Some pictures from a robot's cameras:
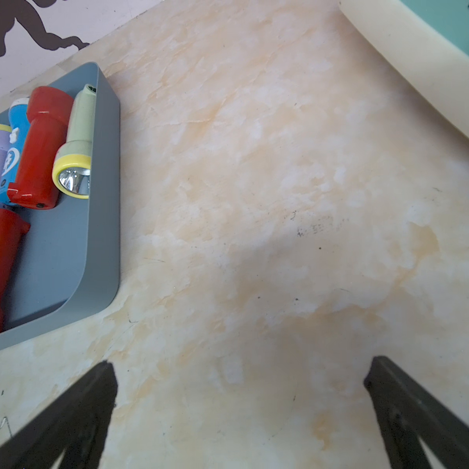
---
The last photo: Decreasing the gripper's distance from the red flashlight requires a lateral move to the left.
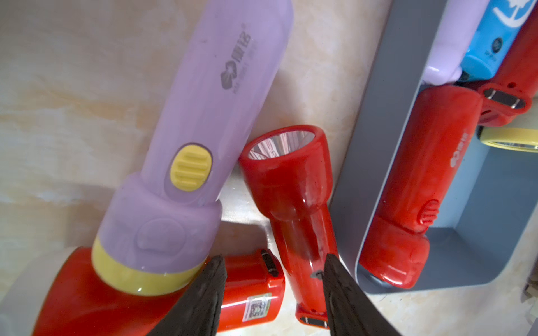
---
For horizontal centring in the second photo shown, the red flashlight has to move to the left.
